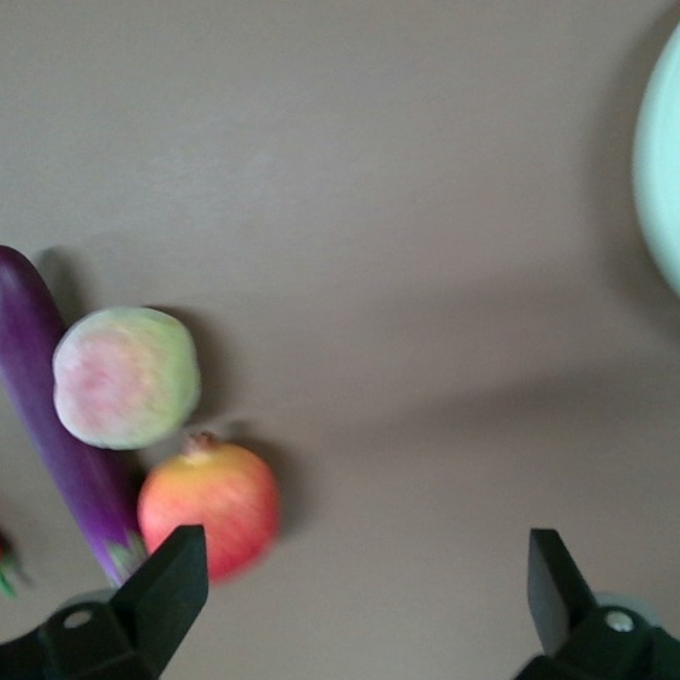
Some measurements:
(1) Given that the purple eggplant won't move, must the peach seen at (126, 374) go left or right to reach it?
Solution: Left.
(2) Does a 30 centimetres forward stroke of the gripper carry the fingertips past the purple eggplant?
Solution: Yep.
